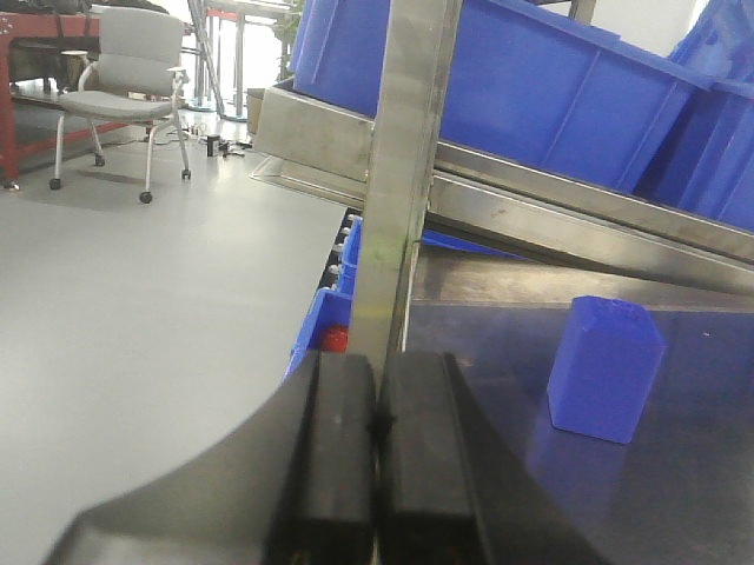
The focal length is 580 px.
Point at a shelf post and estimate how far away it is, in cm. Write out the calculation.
Location: (402, 177)
Opposite edges: (368, 184), (427, 194)
Size in the image = √((427 − 368)² + (194 − 184)²) = 60 px
Real size ≈ 6.0 cm
Depth = focal length × real size ÷ size in the image = 580 × 6.0 ÷ 60 = 58.0 cm
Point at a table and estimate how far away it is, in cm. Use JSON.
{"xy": [707, 500], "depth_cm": 29.8}
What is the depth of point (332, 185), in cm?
64.0
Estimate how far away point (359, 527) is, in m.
0.07
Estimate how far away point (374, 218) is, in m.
0.59
